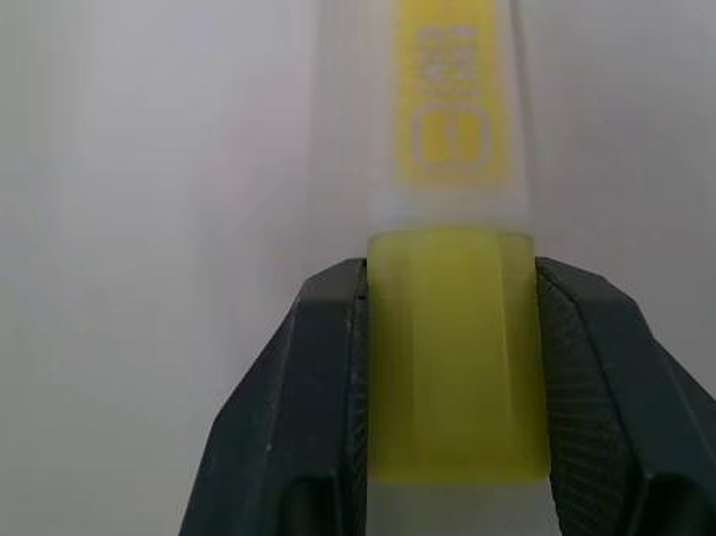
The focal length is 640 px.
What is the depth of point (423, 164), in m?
0.09
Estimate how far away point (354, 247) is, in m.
0.10
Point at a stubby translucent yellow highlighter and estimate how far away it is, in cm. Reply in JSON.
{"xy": [454, 386], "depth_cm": 8.1}
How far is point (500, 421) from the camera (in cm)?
8.0
